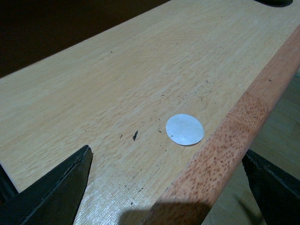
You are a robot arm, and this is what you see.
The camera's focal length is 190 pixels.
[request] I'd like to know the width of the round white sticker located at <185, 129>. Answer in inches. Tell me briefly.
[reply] To fit around the round white sticker located at <185, 129>, the fingers should spread 0.9 in.
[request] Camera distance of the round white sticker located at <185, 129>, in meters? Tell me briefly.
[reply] Along the camera's viewing axis, the round white sticker located at <185, 129> is 0.119 m out.
